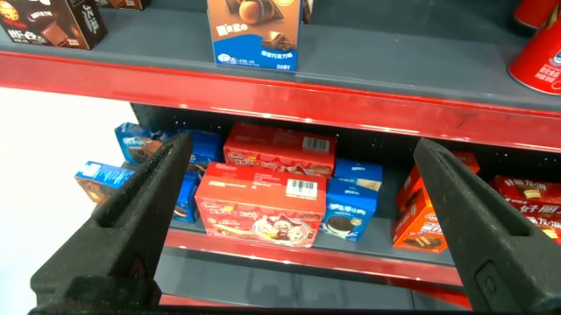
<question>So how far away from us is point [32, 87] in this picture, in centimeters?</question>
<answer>35.2 cm from the camera.</answer>
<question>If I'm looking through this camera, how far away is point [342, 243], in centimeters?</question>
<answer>About 61.9 cm.</answer>
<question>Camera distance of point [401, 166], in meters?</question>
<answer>Around 0.746 m.</answer>
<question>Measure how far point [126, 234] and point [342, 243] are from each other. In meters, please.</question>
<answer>About 0.593 m.</answer>
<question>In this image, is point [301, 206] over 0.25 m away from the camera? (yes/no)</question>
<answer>Yes.</answer>
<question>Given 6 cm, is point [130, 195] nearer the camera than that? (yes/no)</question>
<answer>No.</answer>
